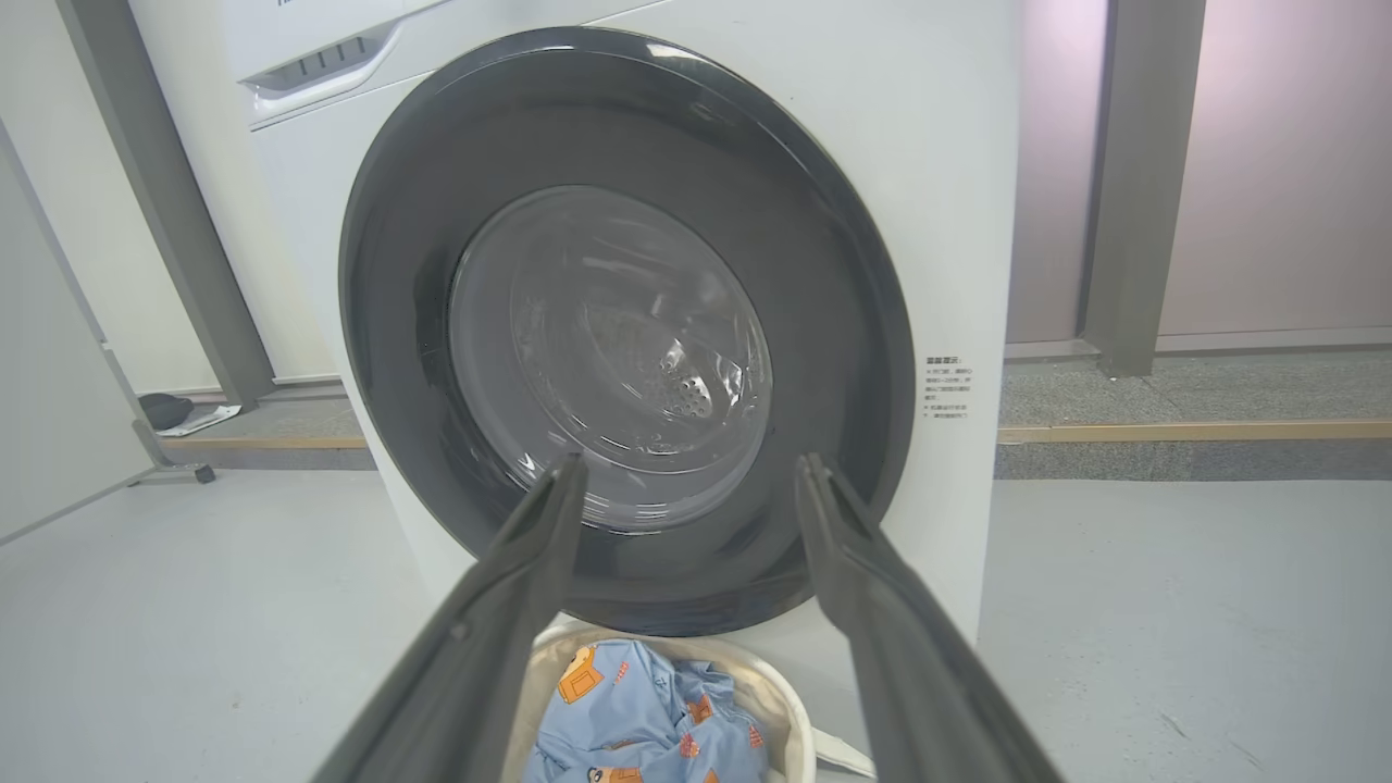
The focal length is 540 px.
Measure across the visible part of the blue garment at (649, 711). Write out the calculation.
Physical size ~ 17.7 cm
Edge pixels: (546, 711), (744, 711)
Size in pixels = 744 - 546 = 198 px
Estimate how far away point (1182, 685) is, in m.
0.59
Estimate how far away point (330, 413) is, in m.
1.64
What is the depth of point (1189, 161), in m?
1.03
